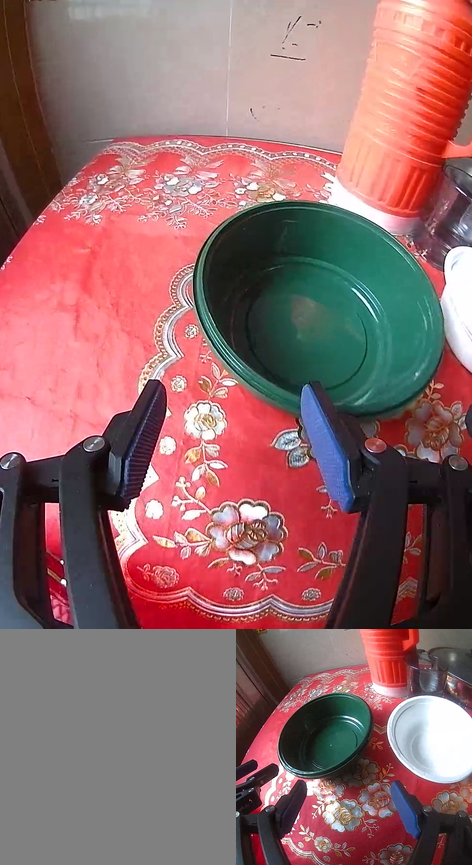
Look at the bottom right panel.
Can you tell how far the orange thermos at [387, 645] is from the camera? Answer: The orange thermos at [387, 645] sits about 19.5 centimeters away.
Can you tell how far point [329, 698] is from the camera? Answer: Point [329, 698] sits about 26.0 centimeters away.
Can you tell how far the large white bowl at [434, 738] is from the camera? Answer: The large white bowl at [434, 738] sits about 21.1 centimeters away.
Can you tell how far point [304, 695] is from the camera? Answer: Point [304, 695] sits about 42.9 centimeters away.
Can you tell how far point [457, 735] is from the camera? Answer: Point [457, 735] sits about 17.8 centimeters away.
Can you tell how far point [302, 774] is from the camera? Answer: Point [302, 774] sits about 17.2 centimeters away.
